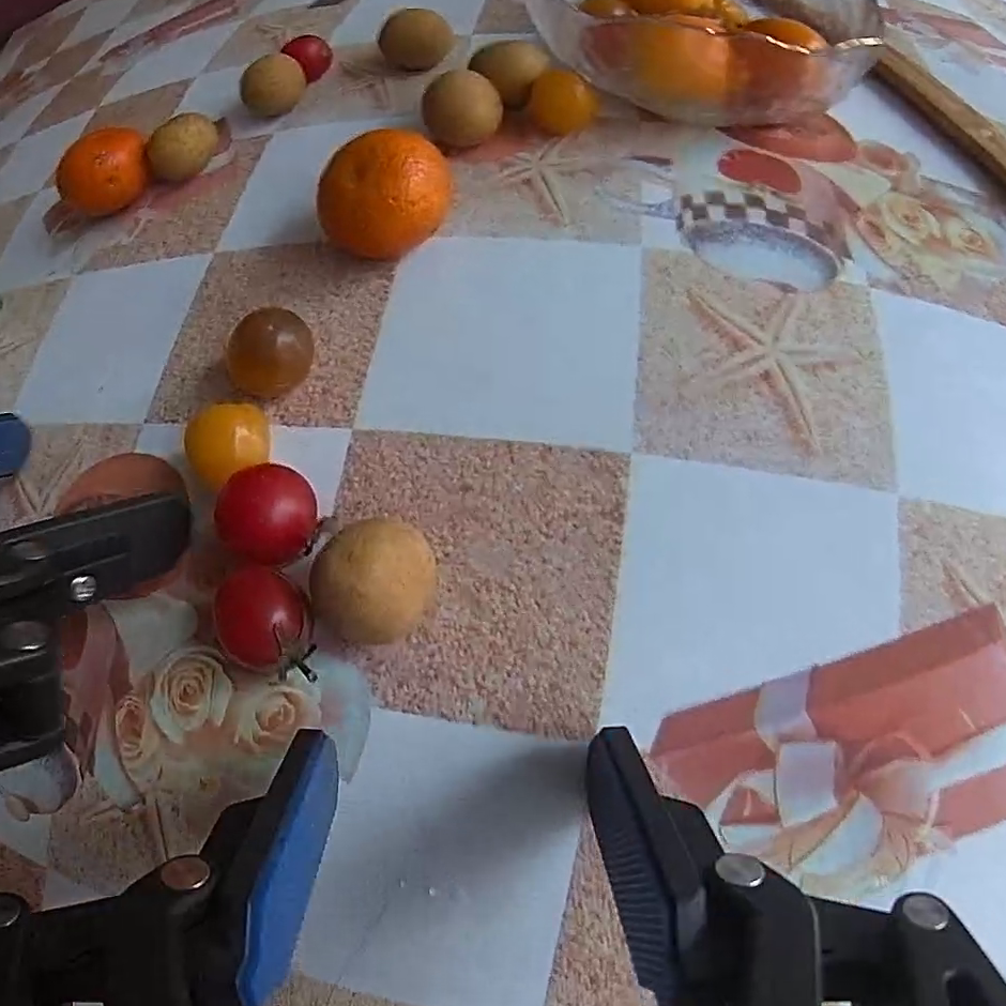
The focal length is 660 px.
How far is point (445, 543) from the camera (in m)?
0.143
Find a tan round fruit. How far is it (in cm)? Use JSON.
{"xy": [370, 582], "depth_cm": 12.1}
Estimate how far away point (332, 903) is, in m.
0.127
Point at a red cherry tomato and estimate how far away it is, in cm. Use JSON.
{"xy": [263, 511], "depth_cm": 13.2}
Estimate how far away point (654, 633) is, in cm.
13.0
